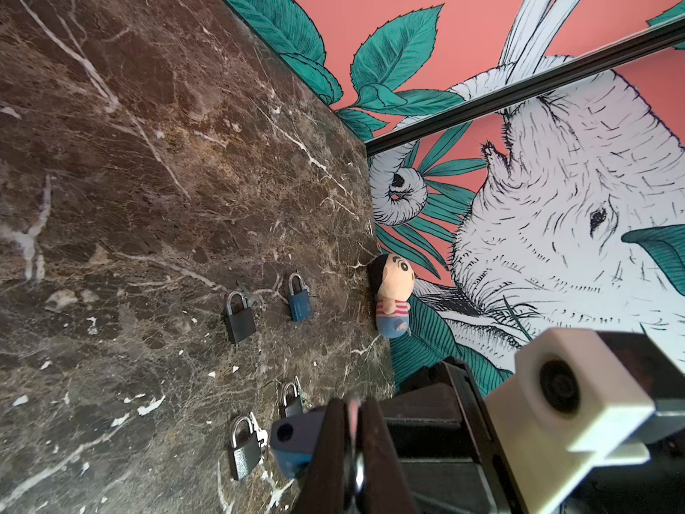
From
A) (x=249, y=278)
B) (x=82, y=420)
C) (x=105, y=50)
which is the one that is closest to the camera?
(x=82, y=420)

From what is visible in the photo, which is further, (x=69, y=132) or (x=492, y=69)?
(x=492, y=69)

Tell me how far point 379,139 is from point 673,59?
626mm

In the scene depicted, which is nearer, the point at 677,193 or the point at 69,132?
the point at 69,132

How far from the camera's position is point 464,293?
2.328 ft

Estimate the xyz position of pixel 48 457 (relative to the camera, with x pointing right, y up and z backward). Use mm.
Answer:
(-186, -119, -193)

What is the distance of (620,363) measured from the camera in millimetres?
100

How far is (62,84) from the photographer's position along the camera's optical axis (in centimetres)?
22.6

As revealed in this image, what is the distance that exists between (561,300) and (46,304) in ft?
2.592

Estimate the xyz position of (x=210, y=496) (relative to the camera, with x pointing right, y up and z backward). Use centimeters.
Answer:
(-12.2, -20.8, -27.9)

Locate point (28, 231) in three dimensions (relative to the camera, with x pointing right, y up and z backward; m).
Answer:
(-0.209, 0.016, -0.199)

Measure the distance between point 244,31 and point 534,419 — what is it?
53.1 centimetres

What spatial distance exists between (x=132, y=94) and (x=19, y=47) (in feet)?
0.235

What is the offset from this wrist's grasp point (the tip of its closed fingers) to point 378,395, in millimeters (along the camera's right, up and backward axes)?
(76, -226, -525)

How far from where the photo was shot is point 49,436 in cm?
19.5

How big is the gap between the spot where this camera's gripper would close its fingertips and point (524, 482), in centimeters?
10.3

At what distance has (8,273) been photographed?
0.620 ft

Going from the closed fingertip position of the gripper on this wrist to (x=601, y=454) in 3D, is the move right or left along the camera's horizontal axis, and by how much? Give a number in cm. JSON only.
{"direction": "right", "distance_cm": 9.1}

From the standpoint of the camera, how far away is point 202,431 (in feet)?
0.923

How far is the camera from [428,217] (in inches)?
30.30

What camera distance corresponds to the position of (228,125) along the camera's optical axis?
36.7cm

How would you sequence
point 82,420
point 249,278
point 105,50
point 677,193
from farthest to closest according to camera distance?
point 677,193, point 249,278, point 105,50, point 82,420

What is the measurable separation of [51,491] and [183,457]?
8.8cm

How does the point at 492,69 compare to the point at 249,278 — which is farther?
the point at 492,69

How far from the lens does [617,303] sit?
564 mm

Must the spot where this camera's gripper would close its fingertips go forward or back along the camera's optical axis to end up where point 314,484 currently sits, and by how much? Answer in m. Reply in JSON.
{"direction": "back", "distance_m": 0.033}

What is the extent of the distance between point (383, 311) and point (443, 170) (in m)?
0.396
